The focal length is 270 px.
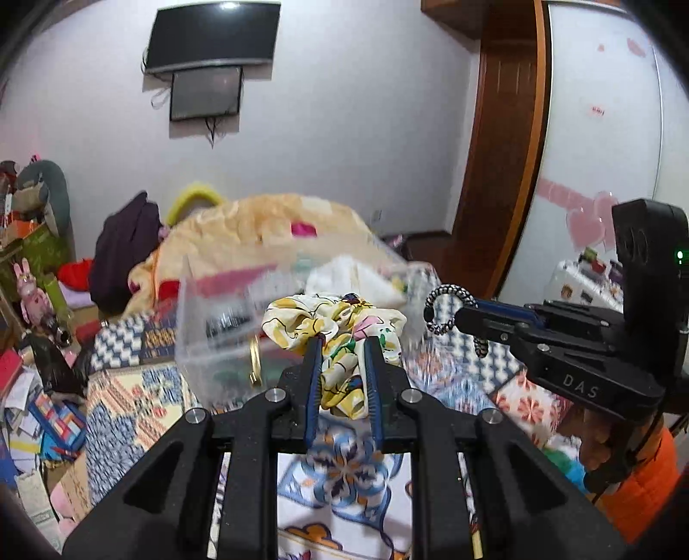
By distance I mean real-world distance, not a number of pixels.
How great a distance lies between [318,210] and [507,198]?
1.682 metres

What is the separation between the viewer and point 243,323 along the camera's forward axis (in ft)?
0.667

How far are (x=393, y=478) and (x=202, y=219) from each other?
85.6 centimetres

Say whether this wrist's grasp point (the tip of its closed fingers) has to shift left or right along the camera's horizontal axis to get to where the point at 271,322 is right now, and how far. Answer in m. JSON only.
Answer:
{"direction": "left", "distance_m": 0.039}

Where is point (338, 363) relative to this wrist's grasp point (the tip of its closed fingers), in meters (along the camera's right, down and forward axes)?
(-0.003, 0.004, -0.015)

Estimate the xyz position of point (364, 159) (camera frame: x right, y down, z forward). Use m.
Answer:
(0.138, -0.834, 1.728)

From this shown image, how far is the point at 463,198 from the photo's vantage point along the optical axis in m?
2.206

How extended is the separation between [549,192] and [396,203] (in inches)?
49.15

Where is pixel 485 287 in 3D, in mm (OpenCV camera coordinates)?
(1128, 73, 1920)

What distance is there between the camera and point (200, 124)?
1.128 m

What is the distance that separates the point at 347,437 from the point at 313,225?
74.0 cm

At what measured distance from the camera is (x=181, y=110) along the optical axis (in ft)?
3.212

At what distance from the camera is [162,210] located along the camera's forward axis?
125.8 cm

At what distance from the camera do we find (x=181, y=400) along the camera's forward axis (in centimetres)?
20.5

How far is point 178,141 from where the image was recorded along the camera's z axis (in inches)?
43.96

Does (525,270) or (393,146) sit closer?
(525,270)

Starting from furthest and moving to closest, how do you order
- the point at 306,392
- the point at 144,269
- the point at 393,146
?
1. the point at 393,146
2. the point at 144,269
3. the point at 306,392

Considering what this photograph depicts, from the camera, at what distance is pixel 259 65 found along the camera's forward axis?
1086 mm

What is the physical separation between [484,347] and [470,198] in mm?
2366

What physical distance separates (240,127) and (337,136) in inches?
24.55

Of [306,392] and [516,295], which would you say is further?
[516,295]

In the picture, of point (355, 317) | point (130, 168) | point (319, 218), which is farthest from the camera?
point (130, 168)

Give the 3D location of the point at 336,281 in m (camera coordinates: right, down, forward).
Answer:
(-0.009, 0.003, 0.260)

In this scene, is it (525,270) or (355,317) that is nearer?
(355,317)

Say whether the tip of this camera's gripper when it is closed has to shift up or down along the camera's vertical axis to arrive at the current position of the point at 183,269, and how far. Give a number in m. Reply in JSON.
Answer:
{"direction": "up", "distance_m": 0.045}

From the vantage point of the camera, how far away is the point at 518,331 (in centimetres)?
12.5

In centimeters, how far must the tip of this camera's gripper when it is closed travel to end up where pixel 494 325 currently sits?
9.4
